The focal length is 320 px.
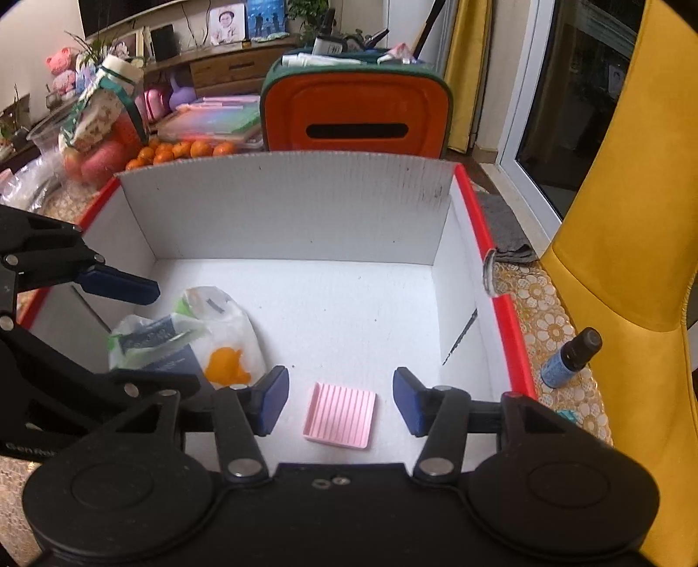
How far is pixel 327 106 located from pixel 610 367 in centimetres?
37.5

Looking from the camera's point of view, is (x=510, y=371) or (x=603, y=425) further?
(x=603, y=425)

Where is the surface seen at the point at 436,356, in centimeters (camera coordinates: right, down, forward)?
(7.0, 4.4, 23.6)

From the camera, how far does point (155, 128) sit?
1.385 feet

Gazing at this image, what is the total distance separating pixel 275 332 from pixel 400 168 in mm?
153

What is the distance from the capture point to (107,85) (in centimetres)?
30.2

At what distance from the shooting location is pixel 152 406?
7.7 centimetres

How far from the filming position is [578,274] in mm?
275

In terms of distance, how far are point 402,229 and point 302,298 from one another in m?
0.10

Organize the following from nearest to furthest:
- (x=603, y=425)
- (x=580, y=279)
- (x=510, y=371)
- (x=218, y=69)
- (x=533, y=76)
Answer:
(x=510, y=371), (x=603, y=425), (x=580, y=279), (x=533, y=76), (x=218, y=69)

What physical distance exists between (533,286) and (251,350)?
25.7 centimetres

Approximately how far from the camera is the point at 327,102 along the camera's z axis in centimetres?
26.3

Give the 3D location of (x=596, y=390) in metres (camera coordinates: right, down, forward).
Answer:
(0.219, 0.079, 0.210)

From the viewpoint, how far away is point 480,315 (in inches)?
6.12

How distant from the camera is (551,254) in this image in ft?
1.04

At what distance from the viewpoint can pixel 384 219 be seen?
0.25 meters

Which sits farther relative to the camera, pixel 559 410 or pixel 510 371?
pixel 559 410

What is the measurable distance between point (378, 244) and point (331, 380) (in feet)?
0.39

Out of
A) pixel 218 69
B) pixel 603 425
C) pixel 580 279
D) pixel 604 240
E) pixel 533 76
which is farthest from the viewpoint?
pixel 218 69

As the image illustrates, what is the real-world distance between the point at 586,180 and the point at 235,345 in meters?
0.37

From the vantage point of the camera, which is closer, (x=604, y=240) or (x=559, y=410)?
(x=559, y=410)

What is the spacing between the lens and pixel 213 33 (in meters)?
1.21

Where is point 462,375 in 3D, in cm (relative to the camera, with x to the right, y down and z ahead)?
(7.1, 4.6, 18.1)
